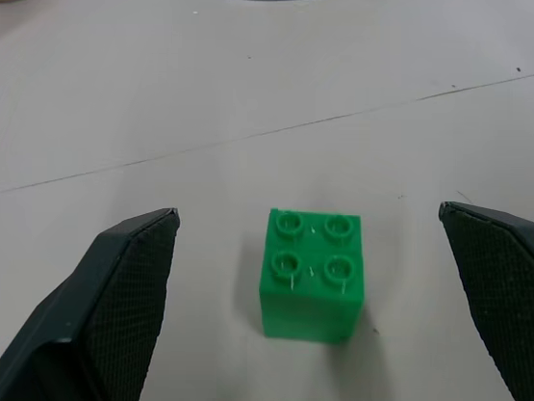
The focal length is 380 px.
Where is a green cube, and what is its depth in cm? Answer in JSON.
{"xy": [313, 273], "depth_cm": 12.2}
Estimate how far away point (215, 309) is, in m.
0.152
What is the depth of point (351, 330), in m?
0.132
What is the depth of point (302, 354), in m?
0.143
